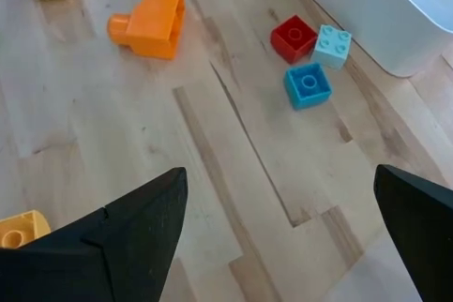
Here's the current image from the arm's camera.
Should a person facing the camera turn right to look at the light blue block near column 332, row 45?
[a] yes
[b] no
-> b
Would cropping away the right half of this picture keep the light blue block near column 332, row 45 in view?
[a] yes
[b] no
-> b
